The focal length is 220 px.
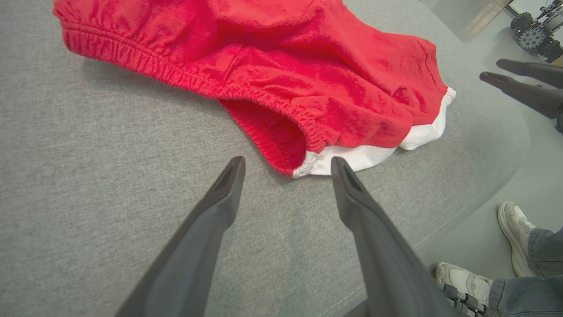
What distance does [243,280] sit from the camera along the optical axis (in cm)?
13.3

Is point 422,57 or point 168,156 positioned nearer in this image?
point 168,156

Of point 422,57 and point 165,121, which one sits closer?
point 165,121

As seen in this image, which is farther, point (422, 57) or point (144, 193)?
point (422, 57)

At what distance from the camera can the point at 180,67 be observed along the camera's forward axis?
15.1 centimetres

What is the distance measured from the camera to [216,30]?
6.16 inches

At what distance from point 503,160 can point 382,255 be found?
39.0 centimetres

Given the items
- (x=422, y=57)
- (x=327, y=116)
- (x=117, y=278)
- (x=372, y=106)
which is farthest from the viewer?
(x=422, y=57)

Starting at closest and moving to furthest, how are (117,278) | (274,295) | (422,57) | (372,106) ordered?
(117,278), (274,295), (372,106), (422,57)

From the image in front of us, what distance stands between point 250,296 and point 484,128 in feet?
1.252

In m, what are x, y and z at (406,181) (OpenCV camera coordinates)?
(0.123, 0.029, 0.209)

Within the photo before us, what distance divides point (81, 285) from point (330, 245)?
150 mm

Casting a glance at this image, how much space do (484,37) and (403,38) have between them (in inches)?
96.77

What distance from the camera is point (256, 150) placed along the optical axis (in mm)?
163

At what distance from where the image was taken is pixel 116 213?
120 millimetres

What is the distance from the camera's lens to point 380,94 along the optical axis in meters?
0.189

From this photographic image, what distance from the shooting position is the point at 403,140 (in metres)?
0.196

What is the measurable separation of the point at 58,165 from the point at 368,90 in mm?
225

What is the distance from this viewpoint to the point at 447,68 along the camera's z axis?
1.093ft

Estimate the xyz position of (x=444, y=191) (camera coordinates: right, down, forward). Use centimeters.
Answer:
(17.8, 4.4, 23.1)

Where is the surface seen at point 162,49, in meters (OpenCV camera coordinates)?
(-0.079, -0.068, 0.142)

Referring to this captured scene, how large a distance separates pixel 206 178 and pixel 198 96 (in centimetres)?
6.4

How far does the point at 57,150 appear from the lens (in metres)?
0.121
